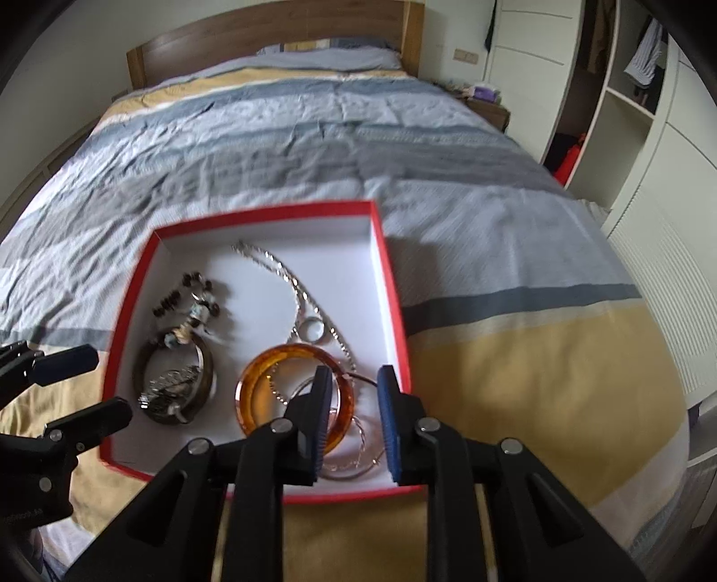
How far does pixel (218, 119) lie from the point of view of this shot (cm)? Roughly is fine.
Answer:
52 cm
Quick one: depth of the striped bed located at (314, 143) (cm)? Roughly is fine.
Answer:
38 cm
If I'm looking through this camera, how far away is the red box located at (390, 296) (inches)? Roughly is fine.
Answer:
7 in
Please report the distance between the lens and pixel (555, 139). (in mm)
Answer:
918 mm
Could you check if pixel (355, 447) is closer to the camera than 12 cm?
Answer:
No
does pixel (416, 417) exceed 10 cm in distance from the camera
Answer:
No
